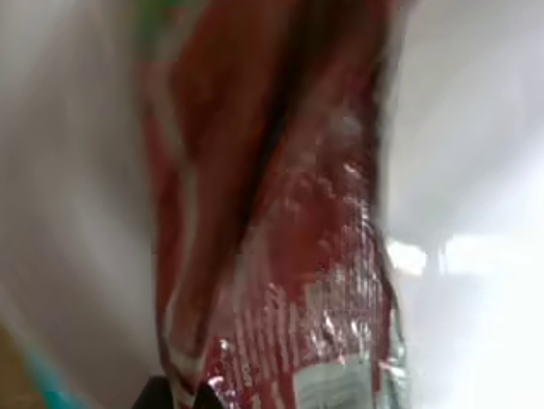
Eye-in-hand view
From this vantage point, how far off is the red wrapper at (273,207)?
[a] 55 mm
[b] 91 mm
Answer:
[b] 91 mm
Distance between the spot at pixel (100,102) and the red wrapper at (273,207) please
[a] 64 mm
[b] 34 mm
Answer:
[b] 34 mm
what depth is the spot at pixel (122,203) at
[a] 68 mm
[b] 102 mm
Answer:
[b] 102 mm
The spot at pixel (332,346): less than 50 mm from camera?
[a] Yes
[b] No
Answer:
[b] No
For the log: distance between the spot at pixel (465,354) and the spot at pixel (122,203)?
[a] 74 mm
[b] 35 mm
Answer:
[a] 74 mm
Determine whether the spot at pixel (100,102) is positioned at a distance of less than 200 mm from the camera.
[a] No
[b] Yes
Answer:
[b] Yes
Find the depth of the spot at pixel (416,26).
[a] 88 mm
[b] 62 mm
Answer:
[a] 88 mm
